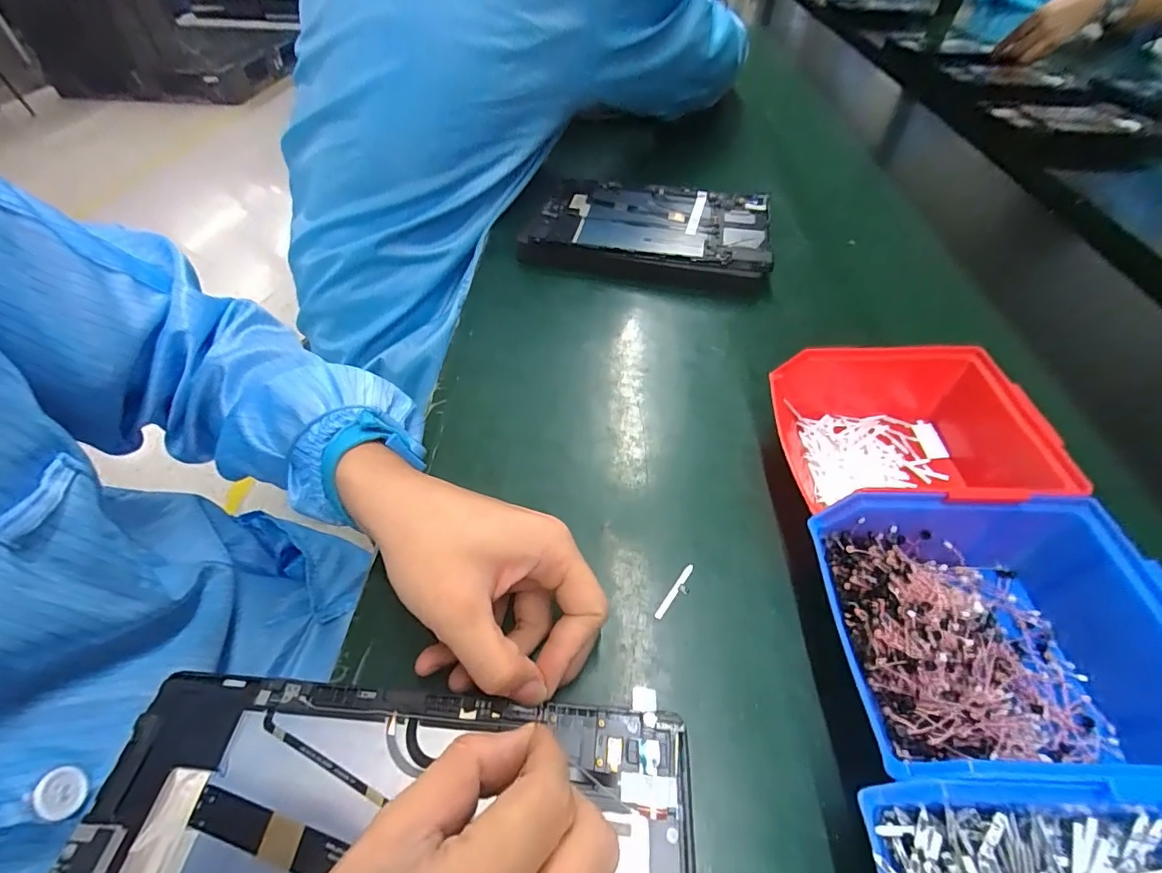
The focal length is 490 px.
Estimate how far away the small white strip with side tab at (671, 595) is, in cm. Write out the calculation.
Edges: (693, 564), (656, 620)
True size ≈ 3.8 cm
Size in the image = √((693 − 656)² + (620 − 564)²) = 67 px
Depth = focal length × true size / size in the image = 490 × 3.8 / 67 = 27.8 cm
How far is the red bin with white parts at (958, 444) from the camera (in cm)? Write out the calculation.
Edges: (777, 436), (1048, 421)
True size ≈ 17.3 cm
Size in the image = √((1048 − 777)² + (436 − 421)²) = 271 px
Depth = focal length × true size / size in the image = 490 × 17.3 / 271 = 31.3 cm
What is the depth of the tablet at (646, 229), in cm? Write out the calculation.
Edges: (523, 229), (771, 245)
True size ≈ 26.9 cm
Size in the image = √((771 − 523)² + (245 − 229)²) = 249 px
Depth = focal length × true size / size in the image = 490 × 26.9 / 249 = 52.9 cm
